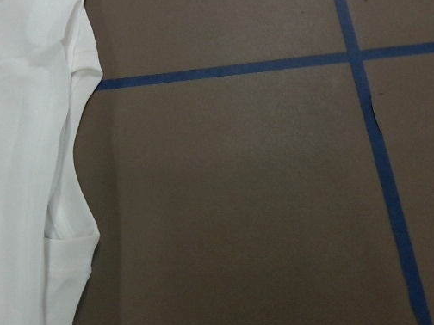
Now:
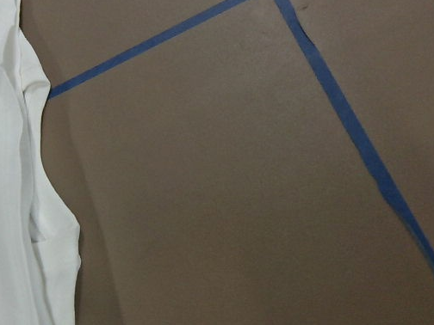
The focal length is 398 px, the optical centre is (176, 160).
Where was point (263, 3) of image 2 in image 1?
[342, 74]
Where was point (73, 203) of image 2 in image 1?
[97, 208]
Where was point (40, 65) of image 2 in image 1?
[96, 52]
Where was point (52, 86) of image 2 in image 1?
[103, 78]
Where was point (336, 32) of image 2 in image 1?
[404, 128]
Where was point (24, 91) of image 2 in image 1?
[73, 73]
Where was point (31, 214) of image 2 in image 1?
[49, 206]
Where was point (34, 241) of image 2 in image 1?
[47, 236]
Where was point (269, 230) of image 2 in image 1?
[294, 303]
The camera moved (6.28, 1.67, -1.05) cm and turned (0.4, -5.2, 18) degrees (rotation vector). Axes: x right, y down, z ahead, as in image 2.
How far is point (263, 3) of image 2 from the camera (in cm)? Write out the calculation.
In image 1: (342, 74)
Lens distortion: small
Without the rotation = (342, 74) rotated by (-0.4, 5.2, -18) degrees = (349, 19)
Disparity in x = 349 − 263 = 86 px
Pixels from centre = 349 − 176 = 173 px
Depth = (focal length × move right − pixels from centre × move ahead) ÷ disparity = (398 × 6.28 − 173 × (-1.05)) ÷ 86 = (2499.44 − (-181.65)) ÷ 86 = 2681.09 ÷ 86 = 31.2 cm
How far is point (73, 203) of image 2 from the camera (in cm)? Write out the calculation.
In image 1: (97, 208)
Lens distortion: small
Without the rotation = (97, 208) rotated by (-0.4, 5.2, -18) degrees = (152, 226)
Disparity in x = 152 − 73 = 79 px
Pixels from centre = 152 − 176 = -24 px
Depth = (focal length × move right − pixels from centre × move ahead) ÷ disparity = (398 × 6.28 − (-24) × (-1.05)) ÷ 79 = (2499.44 − 25.2) ÷ 79 = 2474.24 ÷ 79 = 31.3 cm
